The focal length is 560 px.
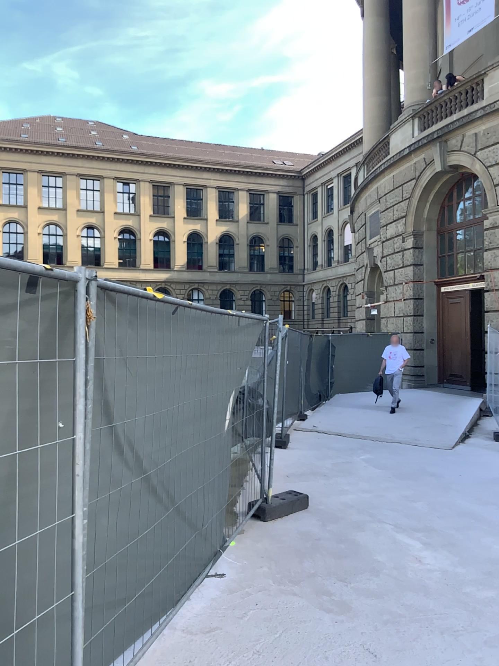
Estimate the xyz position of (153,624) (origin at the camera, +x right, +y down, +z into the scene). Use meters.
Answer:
(-0.54, 1.69, 3.15)

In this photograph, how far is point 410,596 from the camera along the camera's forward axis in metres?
3.78

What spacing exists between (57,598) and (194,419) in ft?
5.81

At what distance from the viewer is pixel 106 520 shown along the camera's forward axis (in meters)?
2.84

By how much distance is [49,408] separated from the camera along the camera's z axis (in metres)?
2.25

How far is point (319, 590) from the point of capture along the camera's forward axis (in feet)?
12.5

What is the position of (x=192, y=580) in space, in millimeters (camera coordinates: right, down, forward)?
(-379, 1719, 3758)

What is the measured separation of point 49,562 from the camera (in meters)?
2.40

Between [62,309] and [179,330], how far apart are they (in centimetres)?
136

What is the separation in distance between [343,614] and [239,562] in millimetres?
971

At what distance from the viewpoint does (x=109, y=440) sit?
103 inches

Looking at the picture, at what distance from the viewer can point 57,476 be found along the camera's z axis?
241 cm

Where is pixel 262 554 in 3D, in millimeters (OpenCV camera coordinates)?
(111, 1797, 4375)

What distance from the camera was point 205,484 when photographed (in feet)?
14.0

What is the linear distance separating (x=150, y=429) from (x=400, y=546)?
8.51 feet

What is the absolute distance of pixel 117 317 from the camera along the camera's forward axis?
2.54 m
